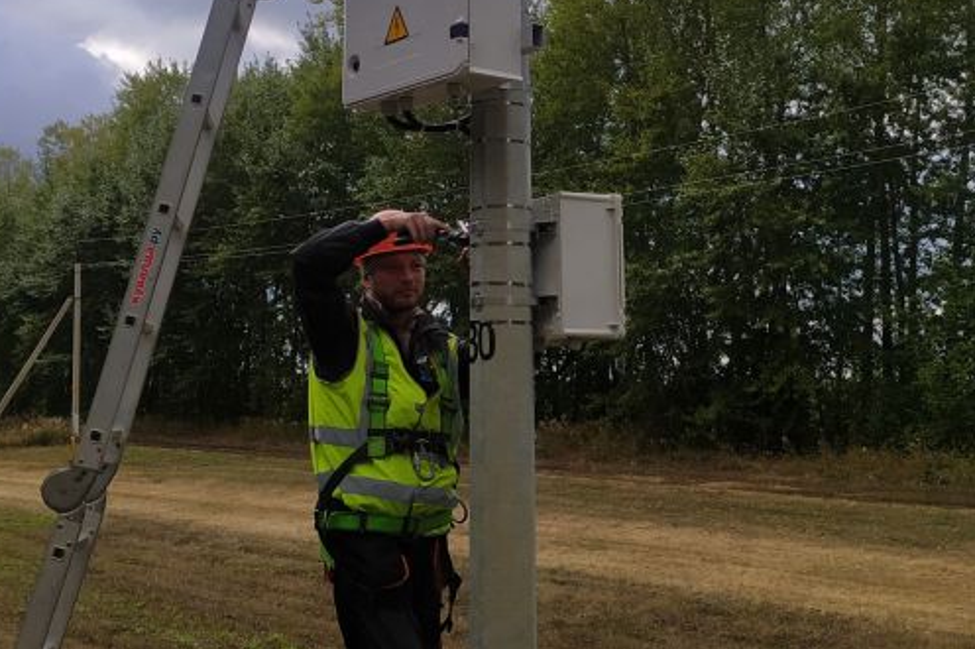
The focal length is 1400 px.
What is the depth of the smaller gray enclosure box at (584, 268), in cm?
344.1
